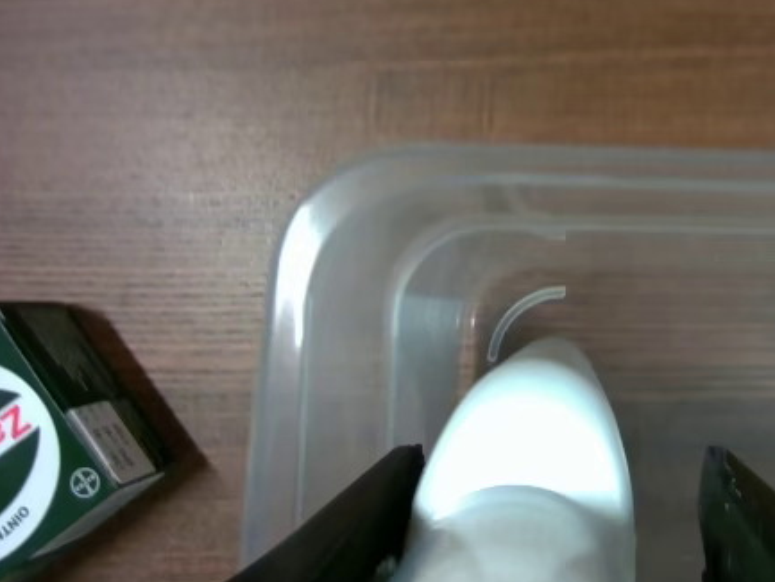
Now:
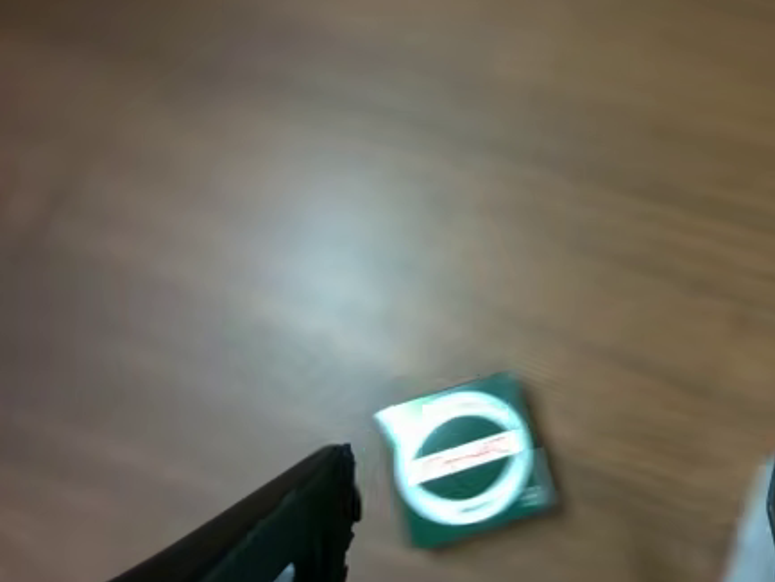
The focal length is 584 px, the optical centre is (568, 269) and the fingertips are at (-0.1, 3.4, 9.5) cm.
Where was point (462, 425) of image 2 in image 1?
out of view
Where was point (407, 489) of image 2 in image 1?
out of view
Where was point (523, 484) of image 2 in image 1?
[63, 471]
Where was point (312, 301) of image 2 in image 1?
out of view
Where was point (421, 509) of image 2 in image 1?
out of view
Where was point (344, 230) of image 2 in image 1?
out of view
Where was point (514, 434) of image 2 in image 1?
[28, 399]
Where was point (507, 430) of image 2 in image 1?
[19, 395]
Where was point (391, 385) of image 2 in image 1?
out of view
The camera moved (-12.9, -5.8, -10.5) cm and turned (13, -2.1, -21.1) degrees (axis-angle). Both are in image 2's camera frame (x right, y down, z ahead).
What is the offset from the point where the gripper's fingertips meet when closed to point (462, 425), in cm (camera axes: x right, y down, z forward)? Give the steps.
Same point in image 1: out of view, so can't triangulate
Depth by eye ≈ 26.2 cm
Right of the camera = (x - centre x) · depth / focal length = (462 - 568) · 26.2 / 584 = -4.8 cm
Down from the camera = (y - centre y) · depth / focal length = (425 - 269) · 26.2 / 584 = 7.0 cm
Offset = (right, down, depth) - fingertips = (-4.8, 7.0, 26.2) - (-0.1, 3.4, 9.5) = (-4.7, 3.6, 16.7) cm
Would closing now pinch that exact spot? no
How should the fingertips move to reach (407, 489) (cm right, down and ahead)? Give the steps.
Same point in image 1: out of view, so can't triangulate
Depth by eye ≈ 25.3 cm
Right of the camera = (x - centre x) · depth / focal length = (407 - 568) · 25.3 / 584 = -7.0 cm
Down from the camera = (y - centre y) · depth / focal length = (489 - 269) · 25.3 / 584 = 9.5 cm
Offset = (right, down, depth) - fingertips = (-7.0, 9.5, 25.3) - (-0.1, 3.4, 9.5) = (-6.9, 6.1, 15.8) cm
Would closing now pinch that exact spot? no
